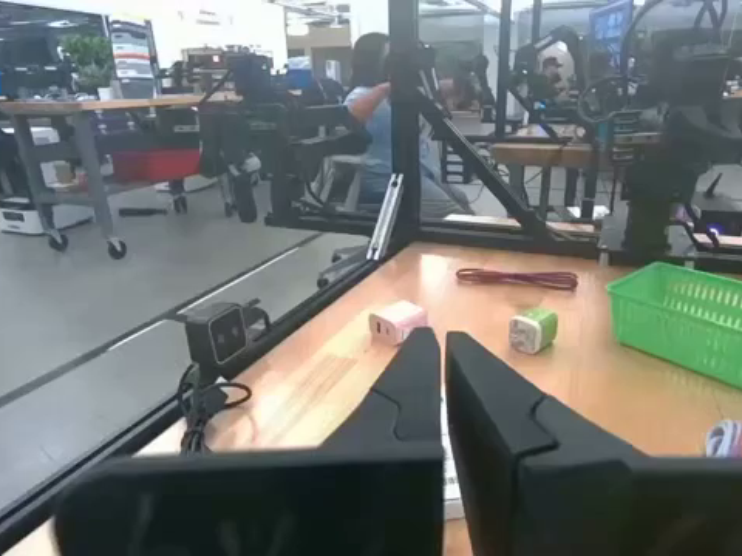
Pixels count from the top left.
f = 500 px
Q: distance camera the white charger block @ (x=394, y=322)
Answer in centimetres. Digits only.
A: 48.7
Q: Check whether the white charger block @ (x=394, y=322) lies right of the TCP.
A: no
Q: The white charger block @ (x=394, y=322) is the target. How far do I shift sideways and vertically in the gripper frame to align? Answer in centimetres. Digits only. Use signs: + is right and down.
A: [-2.5, 15.6]
